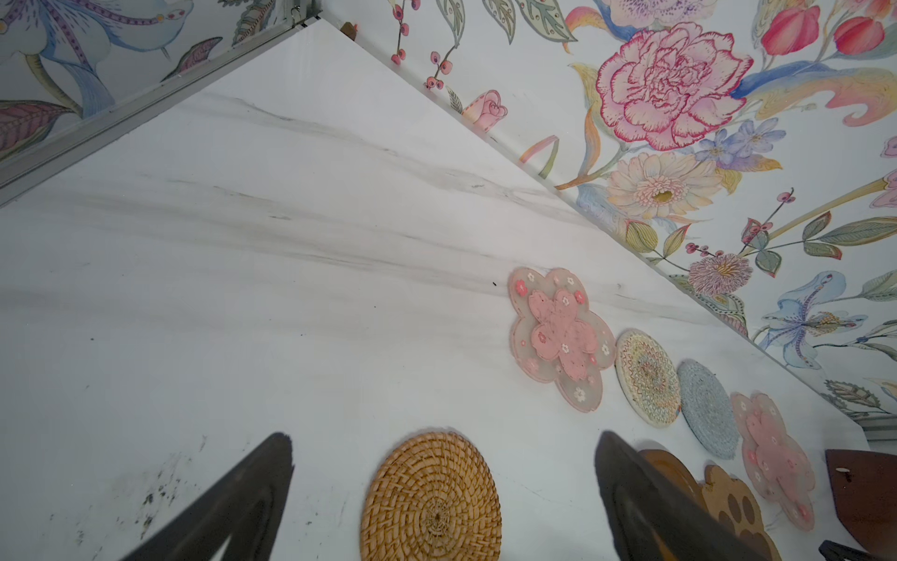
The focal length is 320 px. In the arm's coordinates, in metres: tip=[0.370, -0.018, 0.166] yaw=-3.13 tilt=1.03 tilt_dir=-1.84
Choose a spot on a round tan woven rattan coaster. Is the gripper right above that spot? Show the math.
Round tan woven rattan coaster: at (431, 515)
Where the gripper would land: (347, 459)
Gap right in the image ~ 0.062 m
Gap up in the image ~ -0.034 m
Image right, in the arm's axes = (cos(yaw), sin(yaw)) = (cos(-3.13), sin(-3.13)) = (-1.000, -0.012)
Image up, in the arm's axes = (-sin(yaw), cos(yaw)) = (0.012, -1.000)
Move = gap right * image right + gap up * image up = 0.062 * (-1.000, -0.012) + (-0.034) * (0.012, -1.000) = (-0.062, 0.033) m
New position = tip + move = (0.370, -0.018) + (-0.062, 0.033) = (0.308, 0.015) m
Length of the move = sqrt((-0.062)**2 + 0.033**2) = 0.070 m
Lined up (within 0.02 m)? 0.070 >= 0.02, so no
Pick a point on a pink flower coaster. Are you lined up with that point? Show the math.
Pink flower coaster: at (562, 340)
Where the gripper would land: (347, 459)
Gap right in the image ~ 0.216 m
Gap up in the image ~ 0.105 m
Image right, in the arm's axes = (cos(yaw), sin(yaw)) = (cos(-3.13), sin(-3.13)) = (-1.000, -0.012)
Image up, in the arm's axes = (-sin(yaw), cos(yaw)) = (0.012, -1.000)
Move = gap right * image right + gap up * image up = 0.216 * (-1.000, -0.012) + 0.105 * (0.012, -1.000) = (-0.215, -0.108) m
New position = tip + move = (0.370, -0.018) + (-0.215, -0.108) = (0.155, -0.126) m
Length of the move = sqrt((-0.215)**2 + (-0.108)**2) = 0.241 m
Lined up (within 0.02 m)? 0.241 >= 0.02, so no
